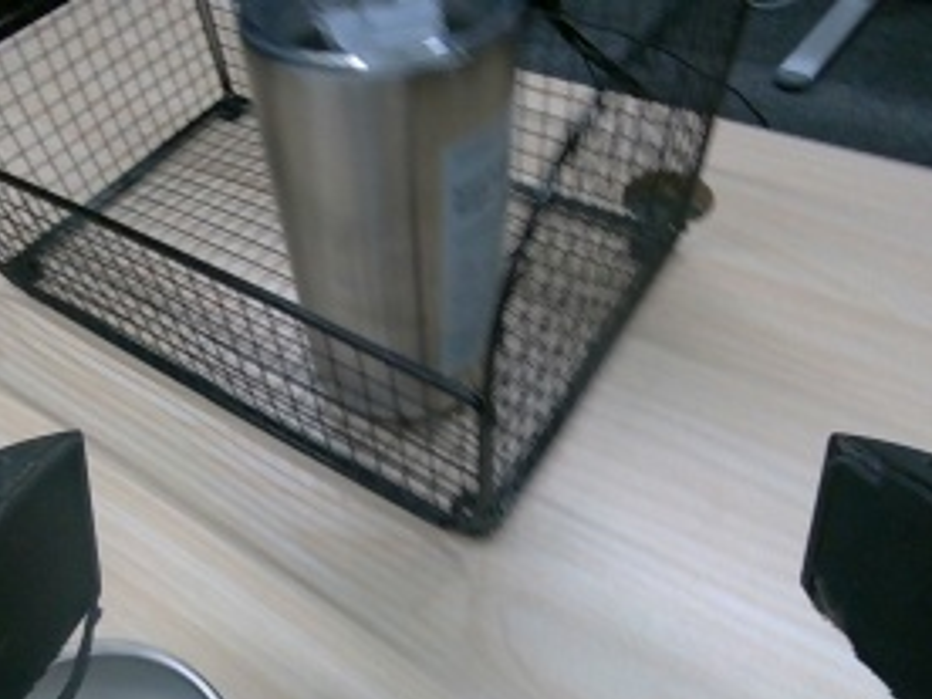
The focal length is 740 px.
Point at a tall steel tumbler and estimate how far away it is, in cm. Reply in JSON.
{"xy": [383, 86], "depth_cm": 20.0}
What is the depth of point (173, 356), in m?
0.375
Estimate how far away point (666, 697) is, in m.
0.257
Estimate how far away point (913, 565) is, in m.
0.070
